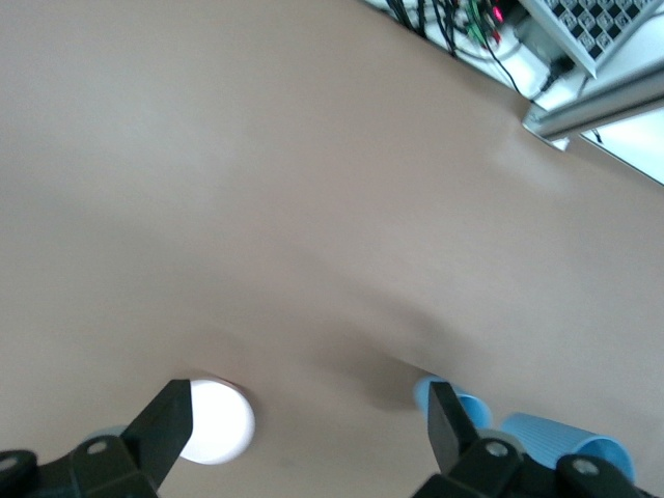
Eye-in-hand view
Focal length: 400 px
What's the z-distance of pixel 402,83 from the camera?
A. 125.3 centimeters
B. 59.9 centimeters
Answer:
B
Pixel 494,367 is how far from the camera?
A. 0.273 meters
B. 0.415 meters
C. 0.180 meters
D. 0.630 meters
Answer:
D
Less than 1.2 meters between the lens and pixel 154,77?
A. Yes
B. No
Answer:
A
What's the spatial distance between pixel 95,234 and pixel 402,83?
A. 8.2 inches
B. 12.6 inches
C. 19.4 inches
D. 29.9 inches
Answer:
C
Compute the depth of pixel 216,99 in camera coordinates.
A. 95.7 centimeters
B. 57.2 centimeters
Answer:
B
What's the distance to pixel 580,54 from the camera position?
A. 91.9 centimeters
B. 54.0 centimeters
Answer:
B
